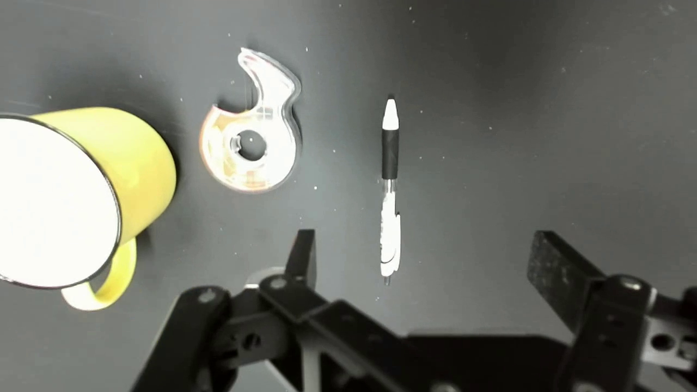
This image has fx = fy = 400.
> Checking: how far is pixel (513, 328) from my camera right now (cm)? Number only.
33.0
> Checking: how far is pixel (362, 284) from my camera right now (cm)? Number only.
31.6
> Checking: how far is pixel (158, 20) from my camera right now (cm)? Number only.
25.4
> Checking: how far is pixel (129, 310) from my camera right now (cm)? Number only.
32.5
> Checking: how far is pixel (42, 35) from my camera right now (cm)? Number only.
25.7
> Checking: how far is pixel (91, 129) from my camera right now (cm)? Number only.
21.5
> depth from camera for pixel (641, 100)
(Unit: cm) Number only.
26.9
